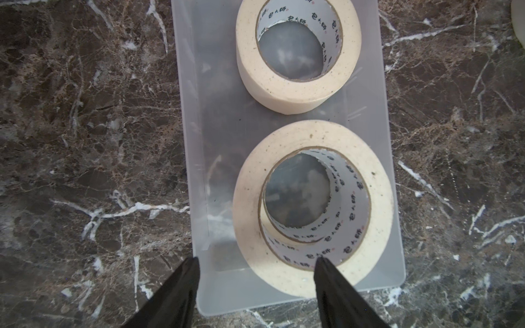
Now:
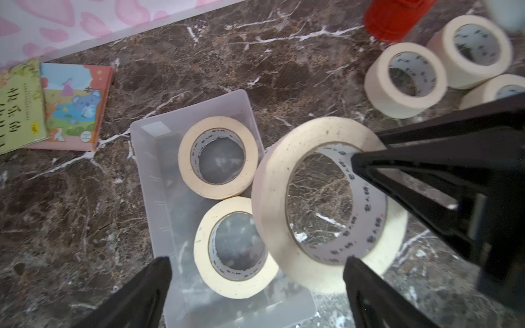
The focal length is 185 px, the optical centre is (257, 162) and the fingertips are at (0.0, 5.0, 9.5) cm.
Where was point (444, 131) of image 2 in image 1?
out of view
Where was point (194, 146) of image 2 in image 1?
[261, 15]
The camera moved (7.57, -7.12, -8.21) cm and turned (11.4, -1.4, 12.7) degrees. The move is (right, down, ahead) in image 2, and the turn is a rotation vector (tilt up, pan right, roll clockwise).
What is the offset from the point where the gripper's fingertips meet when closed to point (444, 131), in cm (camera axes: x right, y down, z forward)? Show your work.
In image 1: out of view, so can't triangulate
Depth ≈ 10.7 cm
Right of the camera = (x - centre x) × depth / focal length = (444 - 257) × 10.7 / 185 = 10.8 cm
Down from the camera = (y - centre y) × depth / focal length = (131 - 162) × 10.7 / 185 = -1.8 cm
From the fingertips = (right, down, depth) - fingertips = (10.8, -1.8, 10.7) - (0.0, 5.0, 9.5) = (10.8, -6.8, 1.2) cm
Between the fingers? no
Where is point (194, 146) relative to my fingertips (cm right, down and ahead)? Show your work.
In image 1: (261, 15)
Lens distortion: small
Corrected for the turn = (261, 15) rotated by (-11.4, 1.4, -12.7) degrees = (240, 69)
Shift in y = 69 - 146 = -77 px
Pixels from centre = 69 - 162 = -93 px
Depth = (focal length × move down - pixels from centre × move ahead) / shift = (185 × (-7.12) - (-93) × (-8.21)) / (-77) = (-1317.2 - 763.53) / (-77) = -2080.73 / (-77) = 27.0 cm
Right of the camera ≈ -9.1 cm
Down from the camera ≈ -2.2 cm
From the fingertips = (right, down, depth) - fingertips = (-9.1, -2.2, 27.0) - (0.0, 5.0, 9.5) = (-9.1, -7.2, 17.5) cm
Between the fingers? no
